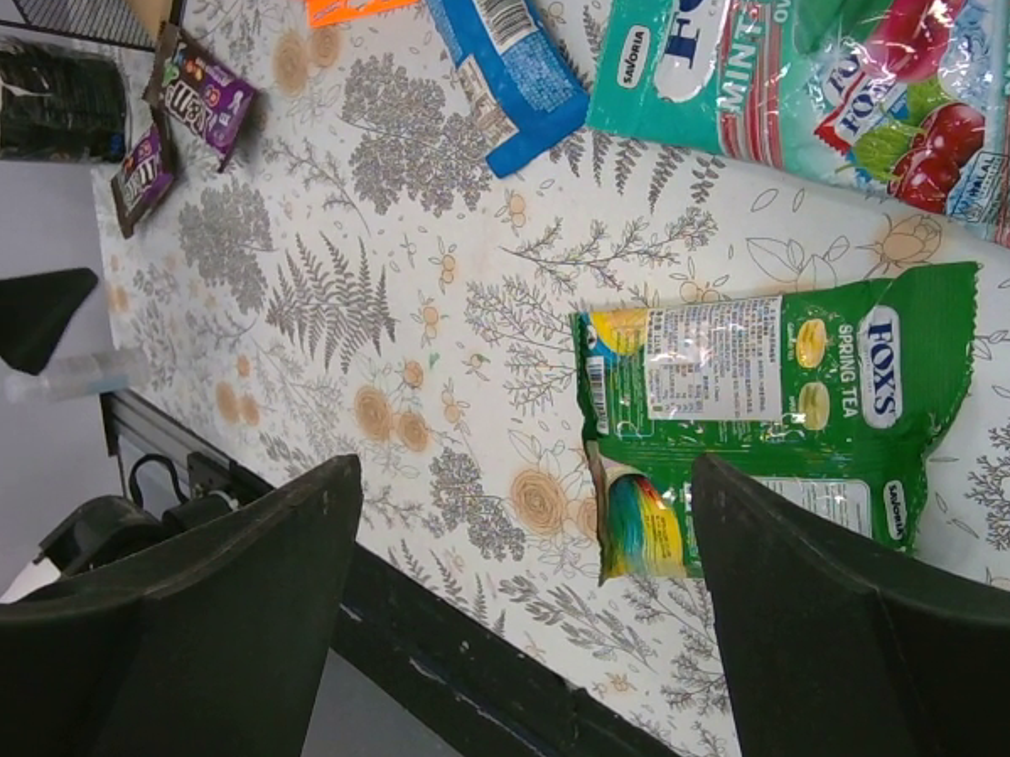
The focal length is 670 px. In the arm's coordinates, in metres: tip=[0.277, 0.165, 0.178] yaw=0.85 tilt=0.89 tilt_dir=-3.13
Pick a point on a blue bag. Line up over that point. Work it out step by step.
Blue bag: at (526, 102)
Spot straight below the gripper: (762, 362)
Offset right in the picture ≈ -0.121 m
Offset up in the picture ≈ 0.106 m
Picture right, in the arm's axes = (cos(yaw), sin(yaw)) = (cos(0.85), sin(0.85)) = (0.660, 0.751)
Picture up, in the arm's axes = (-sin(yaw), cos(yaw)) = (-0.751, 0.660)
Move = offset right * picture right + offset up * picture up = -0.121 * (0.660, 0.751) + 0.106 * (-0.751, 0.660) = (-0.159, -0.021) m
Goal = tip + move = (0.277, 0.165) + (-0.159, -0.021) = (0.118, 0.144) m
Distance to move = sqrt((-0.159)^2 + (-0.021)^2) = 0.160 m
Lined up before moving (within 0.02 m)? 0.160 >= 0.02, so no
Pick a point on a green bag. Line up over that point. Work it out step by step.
Green bag: at (827, 391)
Spot straight below the gripper: (762, 362)
Offset right in the picture ≈ 0.025 m
Offset up in the picture ≈ -0.007 m
Picture right, in the arm's axes = (cos(yaw), sin(yaw)) = (cos(0.85), sin(0.85)) = (0.660, 0.751)
Picture up, in the arm's axes = (-sin(yaw), cos(yaw)) = (-0.751, 0.660)
Move = offset right * picture right + offset up * picture up = 0.025 * (0.660, 0.751) + (-0.007) * (-0.751, 0.660) = (0.022, 0.014) m
Goal = tip + move = (0.277, 0.165) + (0.022, 0.014) = (0.299, 0.179) m
Distance to move = sqrt(0.022^2 + 0.014^2) = 0.026 m
Lined up before moving (within 0.02 m)? 0.026 >= 0.02, so no
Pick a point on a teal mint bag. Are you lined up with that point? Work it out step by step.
Teal mint bag: at (913, 88)
Spot straight below the gripper: (762, 362)
Offset right in the picture ≈ 0.041 m
Offset up in the picture ≈ 0.094 m
Picture right, in the arm's axes = (cos(yaw), sin(yaw)) = (cos(0.85), sin(0.85)) = (0.660, 0.751)
Picture up, in the arm's axes = (-sin(yaw), cos(yaw)) = (-0.751, 0.660)
Move = offset right * picture right + offset up * picture up = 0.041 * (0.660, 0.751) + 0.094 * (-0.751, 0.660) = (-0.044, 0.093) m
Goal = tip + move = (0.277, 0.165) + (-0.044, 0.093) = (0.233, 0.258) m
Distance to move = sqrt((-0.044)^2 + 0.093^2) = 0.103 m
Lined up (within 0.02 m)? 0.103 >= 0.02, so no
